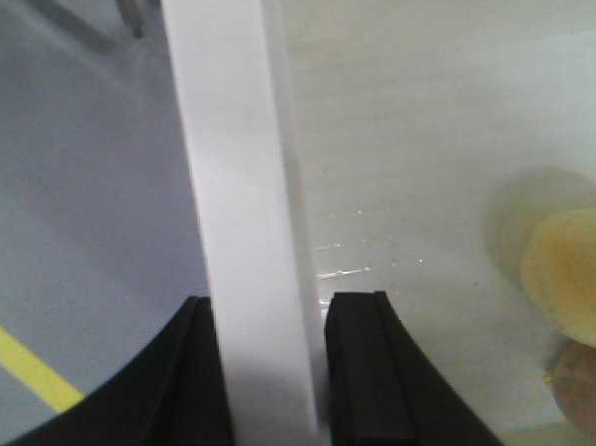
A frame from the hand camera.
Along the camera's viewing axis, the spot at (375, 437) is 70 millimeters out.
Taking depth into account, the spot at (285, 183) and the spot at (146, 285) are 1034 millimeters apart.
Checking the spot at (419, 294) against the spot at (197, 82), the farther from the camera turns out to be the spot at (419, 294).
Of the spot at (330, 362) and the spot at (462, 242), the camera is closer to the spot at (330, 362).
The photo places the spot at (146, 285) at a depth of 1058 millimeters.
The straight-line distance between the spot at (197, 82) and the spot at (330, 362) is 58 millimeters.
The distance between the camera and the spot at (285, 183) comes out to 87 millimeters.
